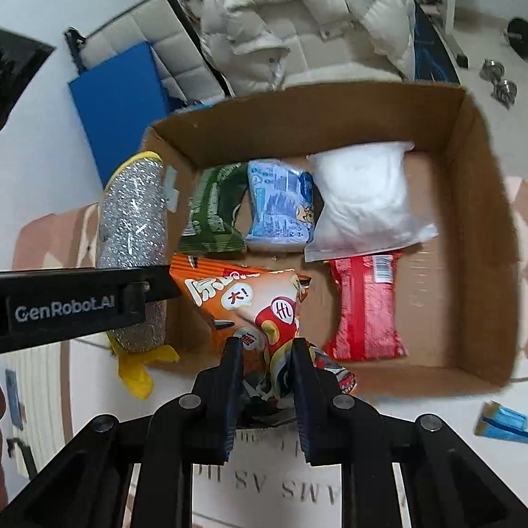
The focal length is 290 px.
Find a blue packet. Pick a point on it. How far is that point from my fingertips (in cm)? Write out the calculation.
Where the fingertips would meet: pixel (267, 351), depth ~ 12.9 cm
Blue packet: pixel (279, 187), depth ~ 28.2 cm
Ahead = object depth - fingertip depth = 28.2 - 12.9 = 15.3 cm
Right of the fingertips ~ 1.3 cm
Down from the fingertips ~ -12.1 cm
Total distance = sqrt(ahead**2 + right**2 + down**2) = sqrt(15.3**2 + 1.3**2 + (-12.1)**2) = 19.5 cm
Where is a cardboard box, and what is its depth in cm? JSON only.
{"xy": [458, 290], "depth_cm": 24.3}
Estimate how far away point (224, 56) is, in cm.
62.3
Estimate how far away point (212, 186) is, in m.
0.291
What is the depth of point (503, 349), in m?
0.148
